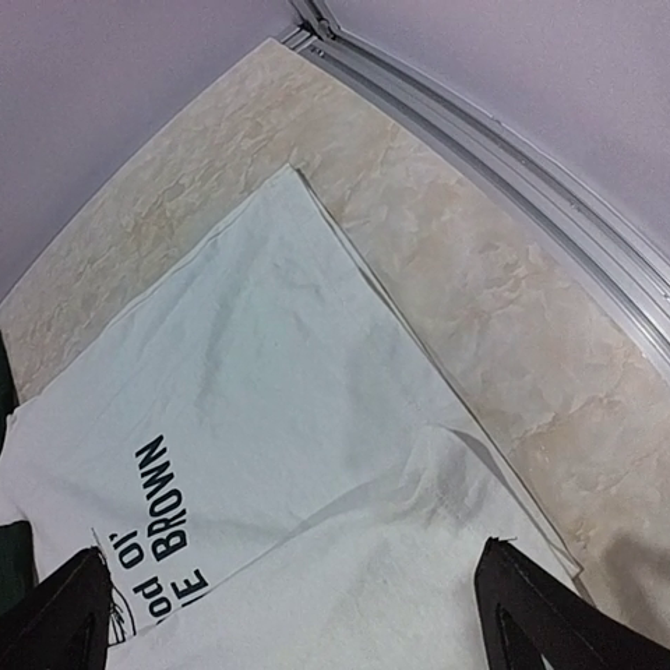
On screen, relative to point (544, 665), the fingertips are higher.
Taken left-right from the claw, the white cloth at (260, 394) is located 0.018 m left.
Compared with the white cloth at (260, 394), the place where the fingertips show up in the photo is lower.
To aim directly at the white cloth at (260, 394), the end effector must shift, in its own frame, down.
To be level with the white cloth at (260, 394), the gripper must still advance 0.188 m.
